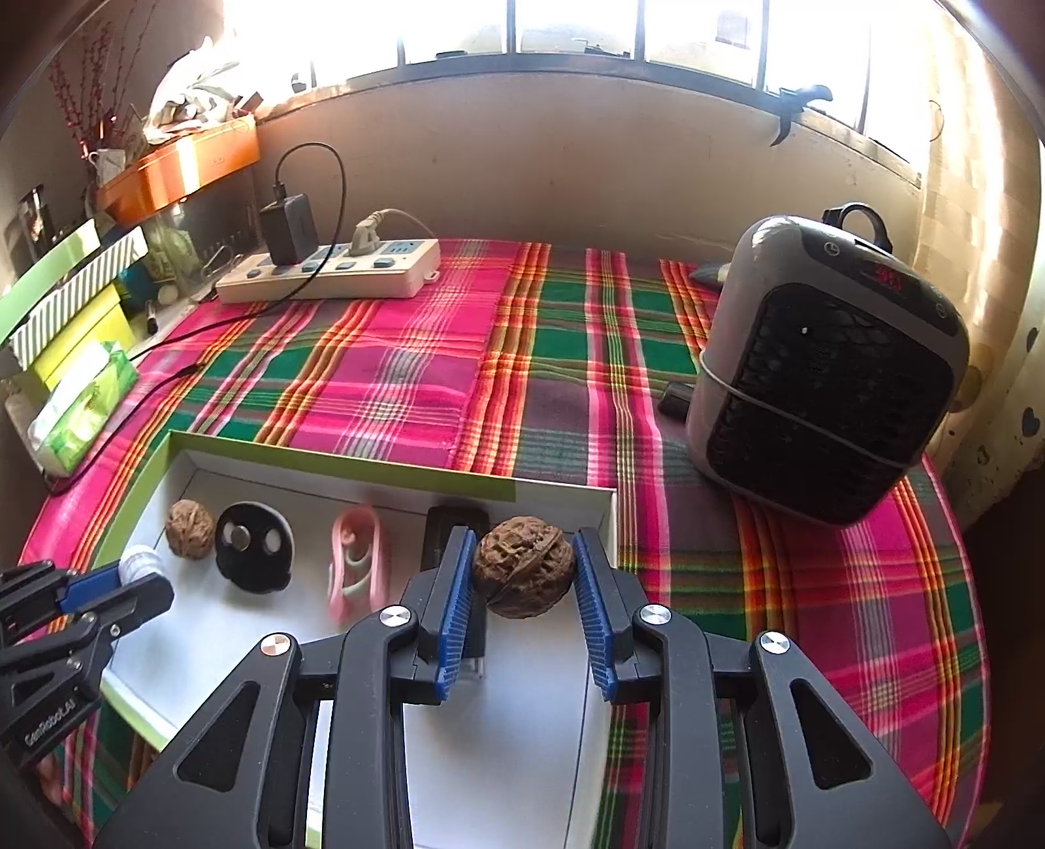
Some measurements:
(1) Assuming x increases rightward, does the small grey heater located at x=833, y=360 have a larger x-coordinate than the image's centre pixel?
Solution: yes
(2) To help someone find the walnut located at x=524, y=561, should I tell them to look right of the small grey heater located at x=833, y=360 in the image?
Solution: no
